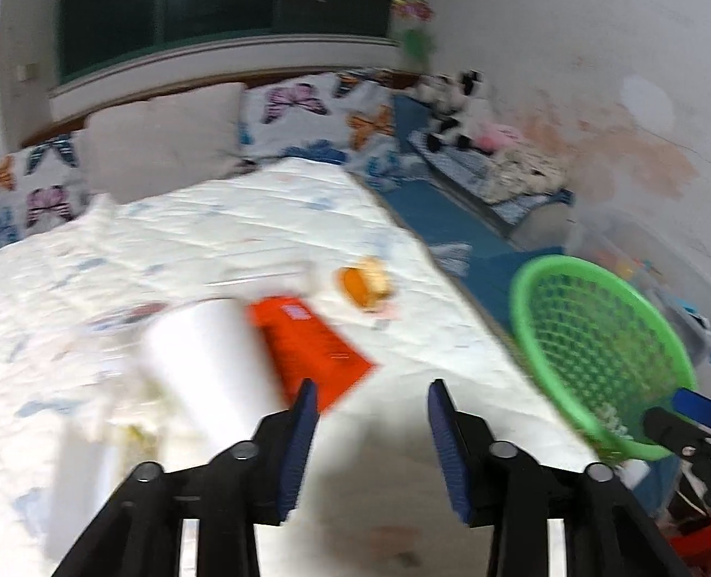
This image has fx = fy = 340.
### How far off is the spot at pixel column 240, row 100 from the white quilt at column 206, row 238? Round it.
Somewhere around 0.82m.

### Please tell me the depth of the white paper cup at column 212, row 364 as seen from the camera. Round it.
Estimated at 0.16m.

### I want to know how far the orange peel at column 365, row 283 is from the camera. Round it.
The camera is 0.28m from the orange peel at column 365, row 283.

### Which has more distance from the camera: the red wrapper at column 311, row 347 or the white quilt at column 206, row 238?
The white quilt is further.

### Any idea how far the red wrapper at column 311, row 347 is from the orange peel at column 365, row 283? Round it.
Best guess: 0.08m.

